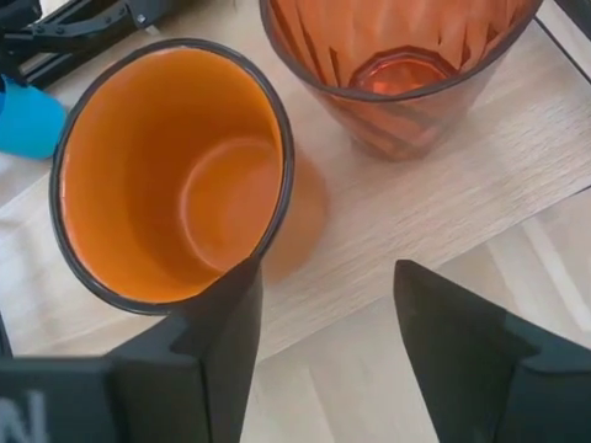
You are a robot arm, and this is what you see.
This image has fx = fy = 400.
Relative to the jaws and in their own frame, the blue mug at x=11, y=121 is 29.6 centimeters to the left, 0.8 centimeters up and 32.2 centimeters forward.
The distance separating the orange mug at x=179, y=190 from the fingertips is 15.5 centimeters.
